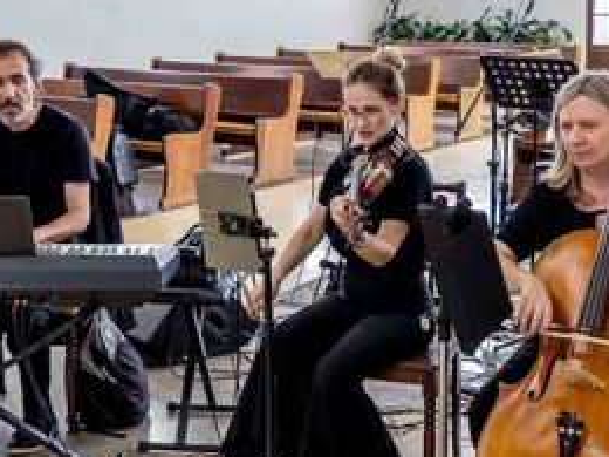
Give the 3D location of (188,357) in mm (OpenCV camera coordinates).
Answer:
(-343, 381, 3815)

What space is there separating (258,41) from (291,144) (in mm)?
5153

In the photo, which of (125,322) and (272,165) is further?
(272,165)

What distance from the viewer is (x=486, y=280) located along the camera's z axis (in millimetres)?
2283

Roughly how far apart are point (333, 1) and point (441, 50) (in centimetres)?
320

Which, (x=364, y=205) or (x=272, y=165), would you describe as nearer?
(x=364, y=205)

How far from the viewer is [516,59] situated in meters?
4.91

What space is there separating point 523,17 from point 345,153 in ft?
38.2

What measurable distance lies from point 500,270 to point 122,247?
51.1 inches

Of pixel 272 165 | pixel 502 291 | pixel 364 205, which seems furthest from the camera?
pixel 272 165

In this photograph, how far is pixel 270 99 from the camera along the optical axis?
347 inches

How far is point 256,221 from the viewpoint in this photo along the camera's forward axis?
2.69 m

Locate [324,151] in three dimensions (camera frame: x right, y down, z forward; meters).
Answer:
(0.17, -0.64, 10.48)

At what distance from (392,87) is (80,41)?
29.6 feet

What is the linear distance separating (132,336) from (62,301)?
143 cm

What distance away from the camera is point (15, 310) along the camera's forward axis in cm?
370

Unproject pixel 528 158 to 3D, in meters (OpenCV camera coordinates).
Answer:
(1.23, -0.39, 6.96)

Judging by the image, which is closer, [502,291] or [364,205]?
[502,291]

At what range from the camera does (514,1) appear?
1483cm

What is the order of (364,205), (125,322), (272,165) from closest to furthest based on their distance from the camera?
(364,205) → (125,322) → (272,165)

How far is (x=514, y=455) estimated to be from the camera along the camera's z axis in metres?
2.51

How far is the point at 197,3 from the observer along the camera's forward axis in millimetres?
13008

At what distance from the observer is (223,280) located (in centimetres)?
415
